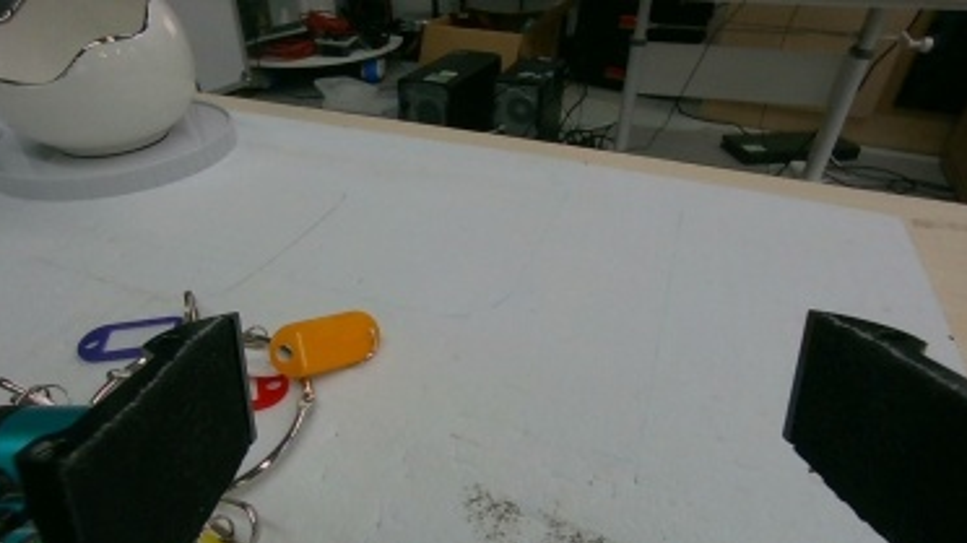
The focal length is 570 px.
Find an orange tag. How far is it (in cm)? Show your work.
Location: (321, 344)
Edges: (270, 356), (377, 334)
Apparent size = √((377 - 270)² + (356 - 334)²) = 109 px
Actual size ≈ 4.4 cm
Depth = focal length × actual size / apparent size = 570 × 4.4 / 109 = 23.0 cm
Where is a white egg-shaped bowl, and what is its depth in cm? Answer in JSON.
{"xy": [76, 66], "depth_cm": 32.9}
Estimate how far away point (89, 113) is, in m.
0.348
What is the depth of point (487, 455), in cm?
20.1
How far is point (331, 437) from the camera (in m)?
0.208
